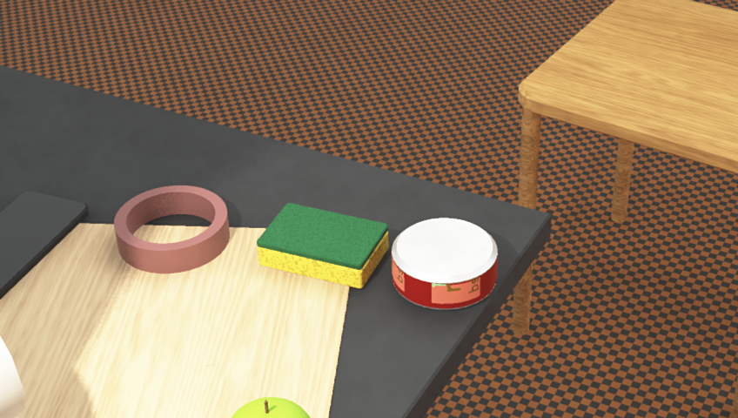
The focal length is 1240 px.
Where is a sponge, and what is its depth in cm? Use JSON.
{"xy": [323, 245], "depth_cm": 101.3}
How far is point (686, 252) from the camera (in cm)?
223.4
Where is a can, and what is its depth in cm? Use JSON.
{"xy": [444, 264], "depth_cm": 97.5}
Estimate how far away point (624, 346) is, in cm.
203.2
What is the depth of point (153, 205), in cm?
108.8
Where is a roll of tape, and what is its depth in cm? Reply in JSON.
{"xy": [175, 252], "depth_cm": 101.9}
